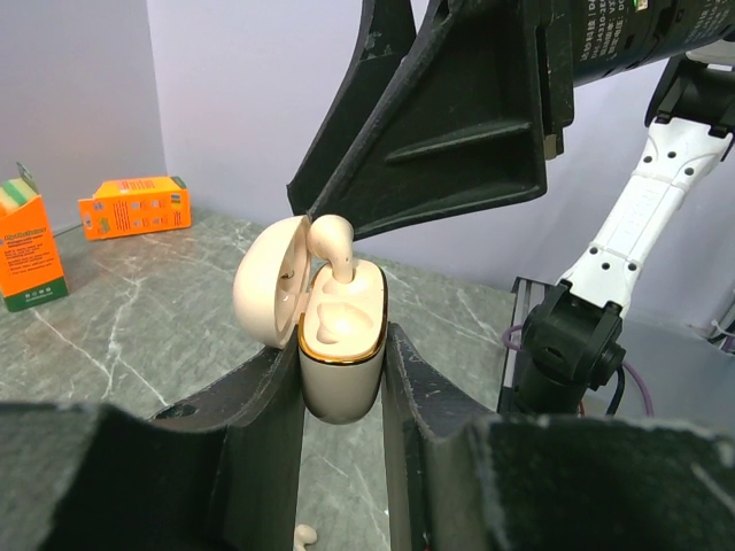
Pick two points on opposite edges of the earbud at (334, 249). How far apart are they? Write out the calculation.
Actual size ≈ 1.4 cm
Endpoints: (309, 249), (351, 249)
Apparent size = 351 - 309 = 42 px
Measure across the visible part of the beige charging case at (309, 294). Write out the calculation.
Actual size ≈ 5.0 cm
Endpoints: (261, 234), (379, 382)
Apparent size = sqrt((379 - 261)^2 + (382 - 234)^2) = 189 px
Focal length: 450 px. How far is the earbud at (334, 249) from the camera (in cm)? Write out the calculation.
Distance = focal length * actual size / apparent size = 450 * 1.4 / 42 = 15.0 cm
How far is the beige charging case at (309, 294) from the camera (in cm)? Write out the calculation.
Distance = focal length * actual size / apparent size = 450 * 5.0 / 189 = 11.9 cm
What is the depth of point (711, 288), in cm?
65.1
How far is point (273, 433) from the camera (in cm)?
9.0
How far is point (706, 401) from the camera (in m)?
0.546
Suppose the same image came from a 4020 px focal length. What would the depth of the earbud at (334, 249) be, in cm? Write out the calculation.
Distance = focal length * actual size / apparent size = 4020 * 1.4 / 42 = 134.0 cm
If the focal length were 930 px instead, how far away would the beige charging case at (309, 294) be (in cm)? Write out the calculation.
Distance = focal length * actual size / apparent size = 930 * 5.0 / 189 = 24.6 cm
